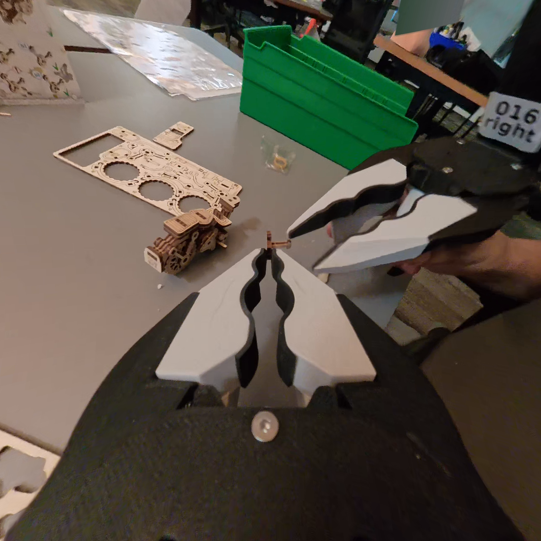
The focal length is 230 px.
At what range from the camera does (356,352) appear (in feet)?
0.233

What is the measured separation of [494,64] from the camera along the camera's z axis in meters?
1.022

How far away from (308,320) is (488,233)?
12.9 cm

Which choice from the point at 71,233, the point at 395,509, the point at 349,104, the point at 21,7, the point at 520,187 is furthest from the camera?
the point at 349,104

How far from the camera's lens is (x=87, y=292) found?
16.6cm

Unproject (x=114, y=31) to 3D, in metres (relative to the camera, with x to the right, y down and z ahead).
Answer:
(-0.292, -0.447, 0.426)

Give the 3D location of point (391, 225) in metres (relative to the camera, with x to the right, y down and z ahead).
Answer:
(0.071, -0.027, 0.136)

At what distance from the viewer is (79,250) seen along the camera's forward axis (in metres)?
0.181

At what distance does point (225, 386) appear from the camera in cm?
6.9

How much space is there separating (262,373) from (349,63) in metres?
0.579

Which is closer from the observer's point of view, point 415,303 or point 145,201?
point 145,201

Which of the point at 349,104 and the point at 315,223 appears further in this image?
the point at 349,104

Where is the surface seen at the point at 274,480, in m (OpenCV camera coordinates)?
(0.001, 0.039, 0.043)

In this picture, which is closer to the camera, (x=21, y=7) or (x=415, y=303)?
(x=21, y=7)

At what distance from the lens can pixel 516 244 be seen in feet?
0.686

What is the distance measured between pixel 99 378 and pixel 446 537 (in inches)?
6.71

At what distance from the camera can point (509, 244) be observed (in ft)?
0.669

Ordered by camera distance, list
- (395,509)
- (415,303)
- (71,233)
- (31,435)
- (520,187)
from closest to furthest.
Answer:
1. (395,509)
2. (31,435)
3. (520,187)
4. (71,233)
5. (415,303)

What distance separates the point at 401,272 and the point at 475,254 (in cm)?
9.5

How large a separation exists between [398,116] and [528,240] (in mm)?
223

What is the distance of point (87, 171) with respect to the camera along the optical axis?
0.730 ft

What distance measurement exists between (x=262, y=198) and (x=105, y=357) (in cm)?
22.6

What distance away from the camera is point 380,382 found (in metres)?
0.063
